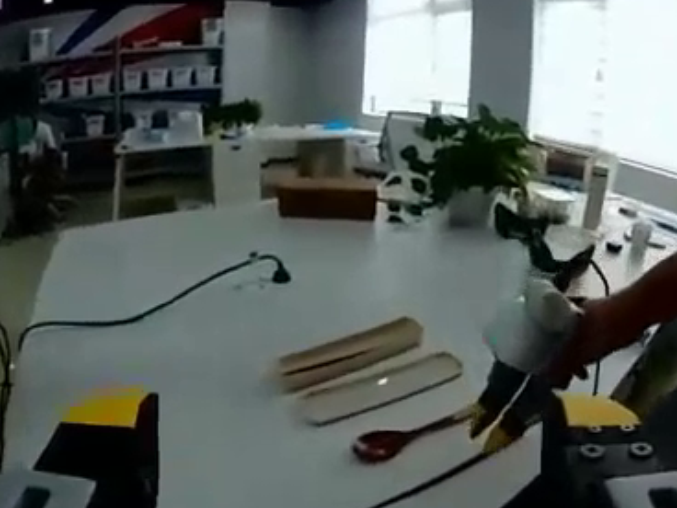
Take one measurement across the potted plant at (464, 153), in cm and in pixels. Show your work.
True size ≈ 30.3 cm
Edges: (433, 116), (497, 192)
Size in pixels = √((497 - 433)² + (192 - 116)²) = 99 px
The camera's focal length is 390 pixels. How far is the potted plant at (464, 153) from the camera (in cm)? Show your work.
Distance from the camera = focal length · true size / size in pixels = 390 · 30.3 / 99 = 119.4 cm
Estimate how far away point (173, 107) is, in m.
5.122
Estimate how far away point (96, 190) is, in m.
4.366
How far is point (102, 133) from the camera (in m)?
4.653
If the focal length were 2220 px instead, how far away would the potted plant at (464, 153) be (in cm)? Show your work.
Distance from the camera = focal length · true size / size in pixels = 2220 · 30.3 / 99 = 679.5 cm
